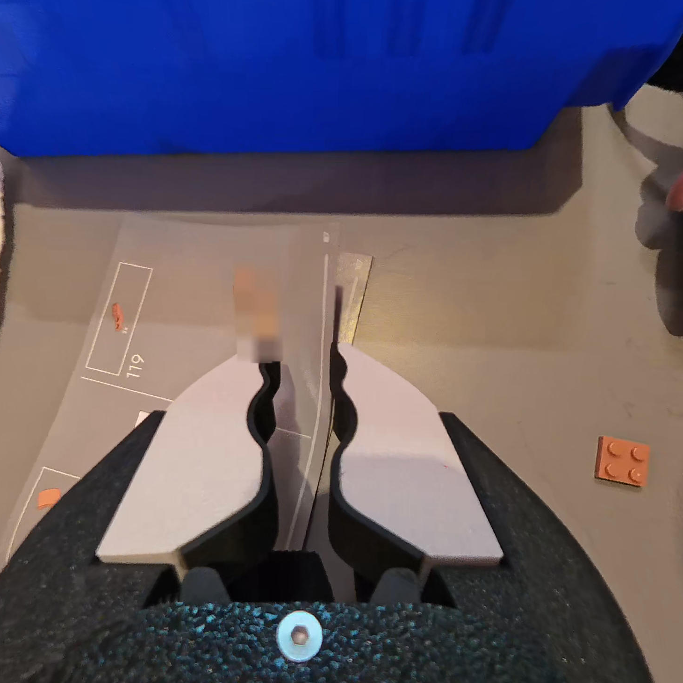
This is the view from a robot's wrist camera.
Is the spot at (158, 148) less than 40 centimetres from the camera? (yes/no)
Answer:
Yes
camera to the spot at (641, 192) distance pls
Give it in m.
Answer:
0.182 metres or so.
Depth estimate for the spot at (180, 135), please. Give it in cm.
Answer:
18.2 centimetres or so.
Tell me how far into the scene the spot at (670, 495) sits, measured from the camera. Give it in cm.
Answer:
About 15.0 centimetres from the camera.
